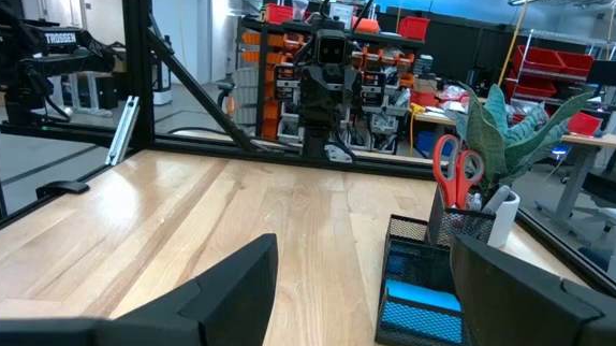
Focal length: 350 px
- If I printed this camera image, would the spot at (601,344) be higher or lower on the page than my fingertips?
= lower
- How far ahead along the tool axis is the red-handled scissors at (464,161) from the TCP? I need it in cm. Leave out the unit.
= 32.4
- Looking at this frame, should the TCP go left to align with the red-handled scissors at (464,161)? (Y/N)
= N
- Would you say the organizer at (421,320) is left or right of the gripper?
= right
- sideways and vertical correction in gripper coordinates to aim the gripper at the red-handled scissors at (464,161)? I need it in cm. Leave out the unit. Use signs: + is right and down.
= (16.0, 6.5)
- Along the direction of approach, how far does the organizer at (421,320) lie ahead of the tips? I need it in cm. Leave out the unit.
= 16.6
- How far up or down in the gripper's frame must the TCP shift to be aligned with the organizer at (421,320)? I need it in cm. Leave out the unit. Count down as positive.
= 17.6
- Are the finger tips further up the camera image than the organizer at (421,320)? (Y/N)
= Y
